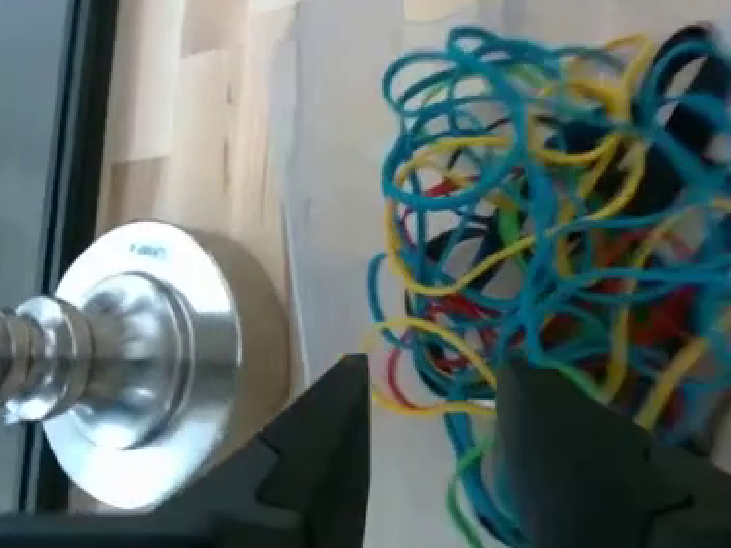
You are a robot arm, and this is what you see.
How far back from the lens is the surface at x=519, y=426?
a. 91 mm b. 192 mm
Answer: a. 91 mm
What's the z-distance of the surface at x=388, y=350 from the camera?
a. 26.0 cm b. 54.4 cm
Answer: a. 26.0 cm
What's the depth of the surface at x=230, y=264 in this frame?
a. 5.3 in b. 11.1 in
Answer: b. 11.1 in
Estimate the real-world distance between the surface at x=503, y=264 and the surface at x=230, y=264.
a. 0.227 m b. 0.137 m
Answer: b. 0.137 m
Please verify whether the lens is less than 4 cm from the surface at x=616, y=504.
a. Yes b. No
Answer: b. No
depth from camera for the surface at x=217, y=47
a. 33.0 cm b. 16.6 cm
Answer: a. 33.0 cm
